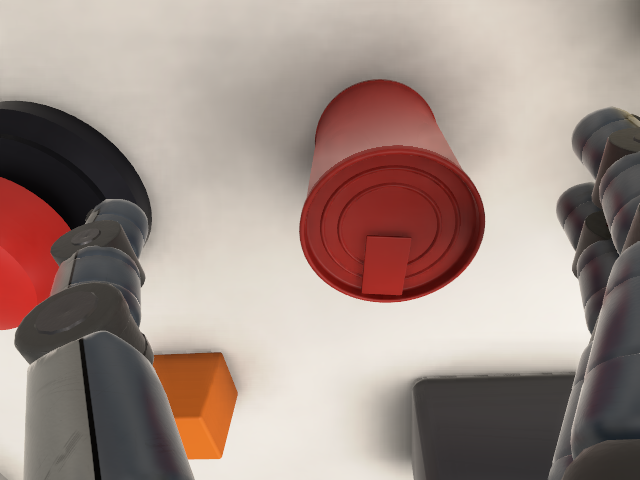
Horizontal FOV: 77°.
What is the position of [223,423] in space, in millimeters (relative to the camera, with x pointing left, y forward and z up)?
(65, 269, -123)

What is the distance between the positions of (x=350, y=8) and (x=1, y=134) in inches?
6.11

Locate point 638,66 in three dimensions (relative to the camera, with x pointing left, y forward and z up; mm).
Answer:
(-128, 162, 70)

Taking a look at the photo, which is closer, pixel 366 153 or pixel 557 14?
pixel 366 153

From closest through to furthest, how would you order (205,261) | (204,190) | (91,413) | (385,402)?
(91,413)
(204,190)
(205,261)
(385,402)

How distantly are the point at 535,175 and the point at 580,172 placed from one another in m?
0.020

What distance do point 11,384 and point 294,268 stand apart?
259 mm

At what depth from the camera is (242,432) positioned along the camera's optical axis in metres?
0.335

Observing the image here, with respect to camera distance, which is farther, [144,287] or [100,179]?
[144,287]

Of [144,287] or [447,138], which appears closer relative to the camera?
[447,138]

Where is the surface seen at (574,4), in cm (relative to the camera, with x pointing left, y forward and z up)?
(-9.6, 15.1, 8.9)

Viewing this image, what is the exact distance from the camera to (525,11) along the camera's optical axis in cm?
15.3

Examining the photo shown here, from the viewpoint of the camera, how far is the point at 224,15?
15.9cm

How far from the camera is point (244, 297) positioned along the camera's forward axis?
0.246 metres

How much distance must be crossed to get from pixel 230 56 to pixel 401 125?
8.7 cm

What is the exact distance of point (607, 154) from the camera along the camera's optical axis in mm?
93

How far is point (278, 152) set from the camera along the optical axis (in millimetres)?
191

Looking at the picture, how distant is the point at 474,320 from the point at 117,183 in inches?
8.40

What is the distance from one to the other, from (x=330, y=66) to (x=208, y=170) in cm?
7.7

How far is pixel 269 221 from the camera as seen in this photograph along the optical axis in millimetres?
214

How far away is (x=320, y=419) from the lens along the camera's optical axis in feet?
1.041

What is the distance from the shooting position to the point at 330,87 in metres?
0.173

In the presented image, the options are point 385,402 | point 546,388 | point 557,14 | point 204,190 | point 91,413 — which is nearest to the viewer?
point 91,413
